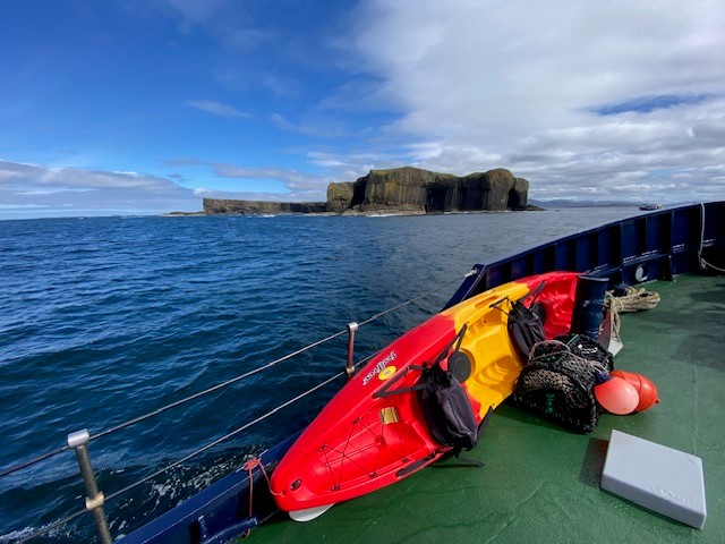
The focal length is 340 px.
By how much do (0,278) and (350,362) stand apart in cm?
2781

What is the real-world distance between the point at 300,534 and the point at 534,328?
3420 millimetres

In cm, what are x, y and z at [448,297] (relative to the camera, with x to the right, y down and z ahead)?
(354, 106, 1412)

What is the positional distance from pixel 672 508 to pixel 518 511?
1073mm

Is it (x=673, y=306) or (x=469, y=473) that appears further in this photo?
(x=673, y=306)

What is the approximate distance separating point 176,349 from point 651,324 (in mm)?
10746

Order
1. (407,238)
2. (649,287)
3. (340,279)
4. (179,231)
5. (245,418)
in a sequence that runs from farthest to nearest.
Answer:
1. (179,231)
2. (407,238)
3. (340,279)
4. (649,287)
5. (245,418)

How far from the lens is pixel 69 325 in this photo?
11586mm

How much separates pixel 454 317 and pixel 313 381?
4766mm

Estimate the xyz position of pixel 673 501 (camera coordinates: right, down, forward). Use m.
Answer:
(2.28, 1.68, 2.50)

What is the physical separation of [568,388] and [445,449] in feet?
4.85

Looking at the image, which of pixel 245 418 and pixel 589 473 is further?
pixel 245 418

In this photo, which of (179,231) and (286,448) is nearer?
(286,448)

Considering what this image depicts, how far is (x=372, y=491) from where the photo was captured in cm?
297

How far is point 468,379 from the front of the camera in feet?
12.7

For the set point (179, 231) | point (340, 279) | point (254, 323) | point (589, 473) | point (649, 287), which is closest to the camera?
point (589, 473)

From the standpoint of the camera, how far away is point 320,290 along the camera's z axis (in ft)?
50.0

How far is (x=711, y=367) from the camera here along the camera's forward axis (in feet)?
14.5

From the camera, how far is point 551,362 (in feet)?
12.6

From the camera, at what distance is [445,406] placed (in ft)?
9.95

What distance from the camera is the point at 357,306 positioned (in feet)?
41.5

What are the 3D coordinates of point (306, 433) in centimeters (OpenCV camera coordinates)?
(-49, 142, 300)

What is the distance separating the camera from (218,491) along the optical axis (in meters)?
2.63
